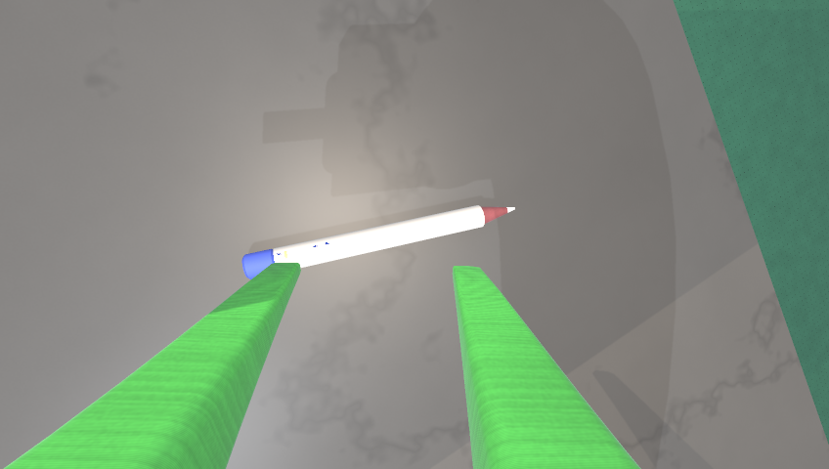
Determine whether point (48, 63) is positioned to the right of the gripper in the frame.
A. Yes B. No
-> B
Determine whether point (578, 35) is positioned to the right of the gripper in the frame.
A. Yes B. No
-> A
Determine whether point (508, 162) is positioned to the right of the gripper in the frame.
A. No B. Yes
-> B
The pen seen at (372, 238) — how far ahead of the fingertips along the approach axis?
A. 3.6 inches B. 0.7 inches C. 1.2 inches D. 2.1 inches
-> D
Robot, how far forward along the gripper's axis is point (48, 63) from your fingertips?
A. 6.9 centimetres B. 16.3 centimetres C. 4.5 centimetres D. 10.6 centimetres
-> A
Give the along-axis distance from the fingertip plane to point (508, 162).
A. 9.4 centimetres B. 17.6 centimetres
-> A
